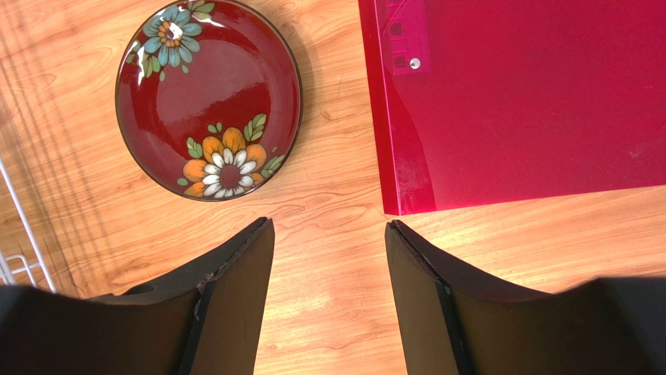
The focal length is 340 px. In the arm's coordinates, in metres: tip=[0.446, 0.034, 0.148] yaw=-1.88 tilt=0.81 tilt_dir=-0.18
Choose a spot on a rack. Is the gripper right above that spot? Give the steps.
Rack: at (24, 221)
Going straight down, the gripper lands at: (351, 194)
Gap right in the image: about -0.288 m
Gap up in the image: about -0.023 m
Image right, in the arm's axes = (cos(yaw), sin(yaw)) = (cos(-1.88), sin(-1.88)) = (-0.304, -0.953)
Image up, in the arm's axes = (-sin(yaw), cos(yaw)) = (0.953, -0.304)
Move = gap right * image right + gap up * image up = -0.288 * (-0.304, -0.953) + (-0.023) * (0.953, -0.304) = (0.066, 0.281) m
Goal = tip + move = (0.446, 0.034) + (0.066, 0.281) = (0.512, 0.315) m
Distance to move = sqrt(0.066^2 + 0.281^2) = 0.289 m
Lined up (within 0.02 m)? 0.289 >= 0.02, so no
